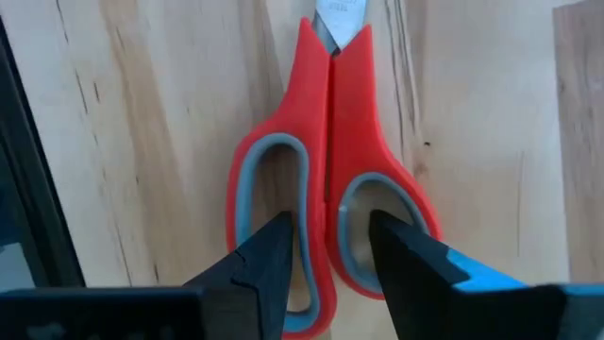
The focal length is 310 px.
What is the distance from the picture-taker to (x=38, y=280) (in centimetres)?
12.1

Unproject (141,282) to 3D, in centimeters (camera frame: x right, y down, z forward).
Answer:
(-6.5, 4.3, 11.9)

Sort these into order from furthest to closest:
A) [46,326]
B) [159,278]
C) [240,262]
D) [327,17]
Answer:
[159,278] → [327,17] → [240,262] → [46,326]

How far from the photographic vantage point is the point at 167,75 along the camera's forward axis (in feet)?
0.340

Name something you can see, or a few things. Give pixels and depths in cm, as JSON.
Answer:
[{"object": "red-handled scissors", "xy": [325, 179], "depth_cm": 9.2}]

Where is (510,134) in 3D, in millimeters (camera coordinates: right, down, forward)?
(66, -12, 99)

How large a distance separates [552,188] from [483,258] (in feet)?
0.106

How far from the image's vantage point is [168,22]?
100 mm

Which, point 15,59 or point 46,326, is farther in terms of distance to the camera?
point 15,59

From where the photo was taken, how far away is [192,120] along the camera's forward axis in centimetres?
10.6

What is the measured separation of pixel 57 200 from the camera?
0.377 ft

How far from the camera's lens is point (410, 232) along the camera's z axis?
0.085 metres

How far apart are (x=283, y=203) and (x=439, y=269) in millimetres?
55

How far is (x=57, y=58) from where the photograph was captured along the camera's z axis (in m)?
0.105

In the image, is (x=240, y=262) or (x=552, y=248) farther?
(x=552, y=248)

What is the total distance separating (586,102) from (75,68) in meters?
0.169

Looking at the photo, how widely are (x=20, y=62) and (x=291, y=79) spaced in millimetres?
98

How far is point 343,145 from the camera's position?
0.090 metres
